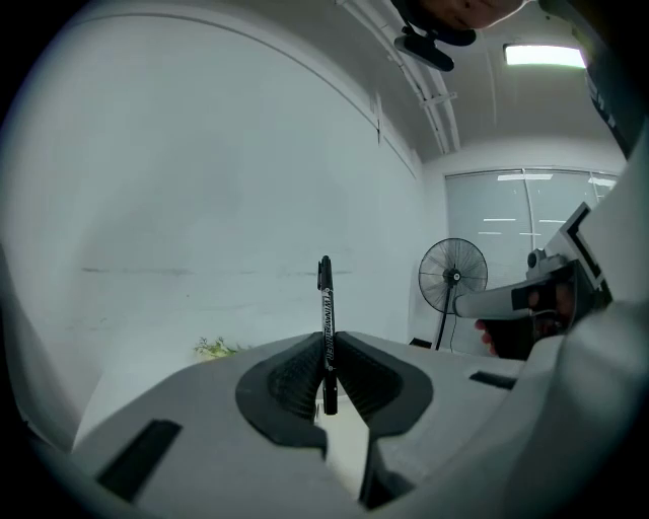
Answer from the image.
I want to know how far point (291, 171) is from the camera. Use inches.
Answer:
Depth: 20.9 in.
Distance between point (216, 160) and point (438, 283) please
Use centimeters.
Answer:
204.3 cm or so.
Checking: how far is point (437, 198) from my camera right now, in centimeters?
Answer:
The depth is 173.0 cm.
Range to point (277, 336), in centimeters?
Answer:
The camera is 52.7 cm from point (277, 336).
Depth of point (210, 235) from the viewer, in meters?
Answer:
Its depth is about 0.373 m.
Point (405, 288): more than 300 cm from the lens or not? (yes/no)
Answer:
no
